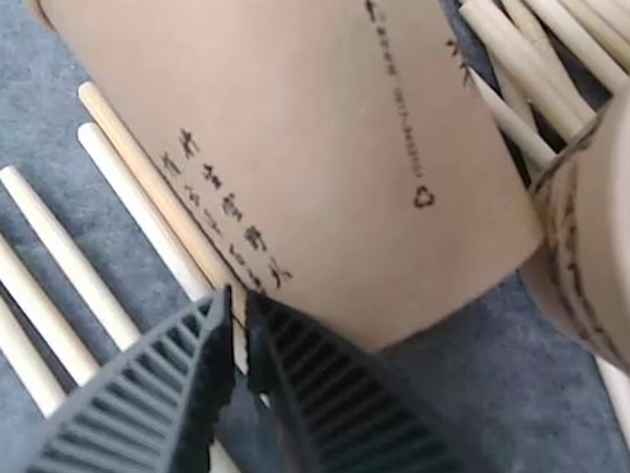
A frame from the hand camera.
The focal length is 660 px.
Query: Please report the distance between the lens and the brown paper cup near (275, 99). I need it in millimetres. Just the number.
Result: 103
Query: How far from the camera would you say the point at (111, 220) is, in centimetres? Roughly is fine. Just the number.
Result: 15
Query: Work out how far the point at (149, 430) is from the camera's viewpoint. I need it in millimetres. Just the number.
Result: 89
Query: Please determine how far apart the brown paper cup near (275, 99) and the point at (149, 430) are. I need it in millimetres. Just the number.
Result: 52
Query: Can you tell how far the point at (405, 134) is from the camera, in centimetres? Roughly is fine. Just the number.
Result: 11
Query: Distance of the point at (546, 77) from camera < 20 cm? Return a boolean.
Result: True
